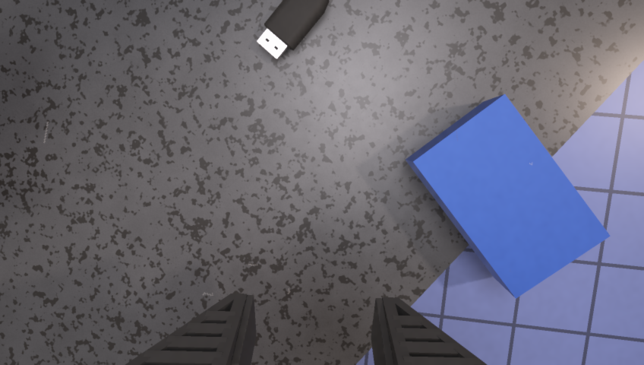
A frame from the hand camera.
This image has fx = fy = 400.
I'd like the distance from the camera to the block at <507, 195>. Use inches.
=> 7.3 inches
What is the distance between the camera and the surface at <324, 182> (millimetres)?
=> 222 millimetres
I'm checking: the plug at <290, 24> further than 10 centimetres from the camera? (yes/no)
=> yes
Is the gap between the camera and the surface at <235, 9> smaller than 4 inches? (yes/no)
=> no
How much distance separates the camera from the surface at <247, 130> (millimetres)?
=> 223 millimetres
